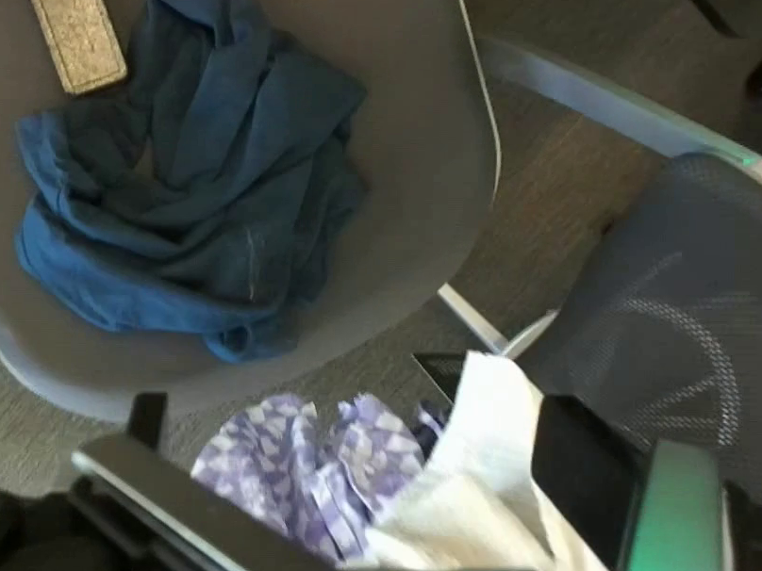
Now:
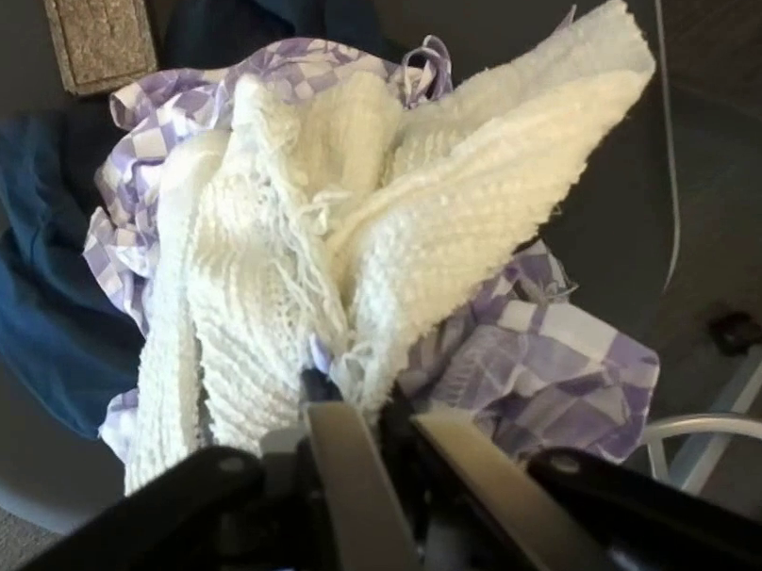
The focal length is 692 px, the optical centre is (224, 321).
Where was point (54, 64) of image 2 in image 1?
[54, 75]
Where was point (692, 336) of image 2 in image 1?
[592, 240]
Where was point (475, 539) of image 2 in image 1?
on the gripper
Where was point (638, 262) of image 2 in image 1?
[468, 162]
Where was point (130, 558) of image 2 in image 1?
on the gripper
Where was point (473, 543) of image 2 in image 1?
on the gripper
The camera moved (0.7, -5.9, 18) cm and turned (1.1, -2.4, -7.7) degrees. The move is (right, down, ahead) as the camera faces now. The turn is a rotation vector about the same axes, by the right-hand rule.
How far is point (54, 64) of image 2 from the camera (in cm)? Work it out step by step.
In image 1: (54, 75)
Lens distortion: small
Corrected for the turn = (54, 75) rotated by (-1.1, 2.4, 7.7) degrees = (118, 74)
Shift in x = 118 − 54 = 64 px
Pixels from centre = 118 − 224 = -106 px
Depth = (focal length × move right − pixels from centre × move ahead) / shift = (692 × 0.7 − (-106) × 18) / 64 = (484.4 − (-1908)) / 64 = 2392.4 / 64 = 37.4 cm
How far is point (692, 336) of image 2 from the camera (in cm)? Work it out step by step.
In image 1: (592, 240)
Lens distortion: small
Corrected for the turn = (592, 240) rotated by (-1.1, 2.4, 7.7) degrees = (636, 305)
Shift in x = 636 − 692 = -56 px
Pixels from centre = 636 − 224 = 412 px
Depth = (focal length × move right − pixels from centre × move ahead) / shift = (692 × 0.7 − 412 × 18) / (-56) = (484.4 − 7416) / (-56) = -6931.6 / (-56) = 123.8 cm
